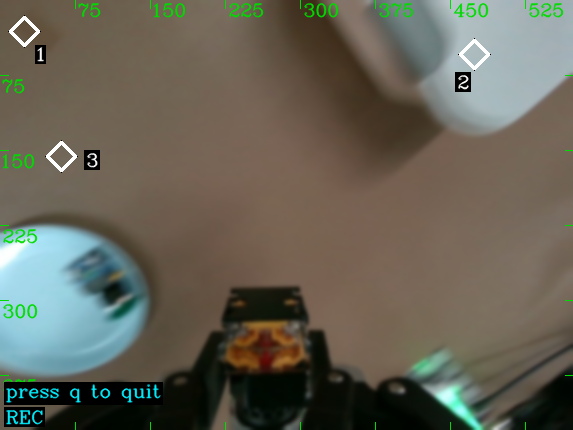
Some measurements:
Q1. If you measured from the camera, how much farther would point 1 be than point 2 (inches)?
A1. 2.5 inches

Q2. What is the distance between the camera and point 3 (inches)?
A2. 13.8 inches

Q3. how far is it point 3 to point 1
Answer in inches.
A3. 4.4 inches

